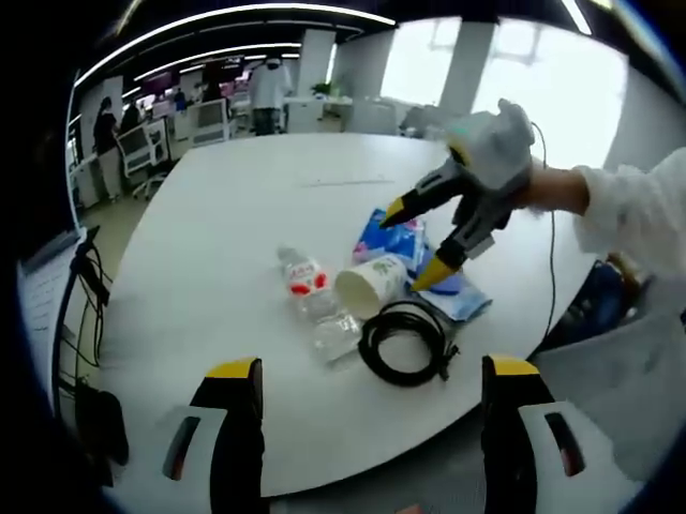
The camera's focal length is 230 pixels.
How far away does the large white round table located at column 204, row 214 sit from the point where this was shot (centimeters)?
40.2cm
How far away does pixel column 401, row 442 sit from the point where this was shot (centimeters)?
19.0cm
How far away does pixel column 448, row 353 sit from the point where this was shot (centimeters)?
26.9cm
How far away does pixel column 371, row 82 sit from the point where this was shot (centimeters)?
355.6cm
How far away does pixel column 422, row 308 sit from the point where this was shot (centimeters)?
30.2cm
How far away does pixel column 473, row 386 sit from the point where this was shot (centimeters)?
24.7cm
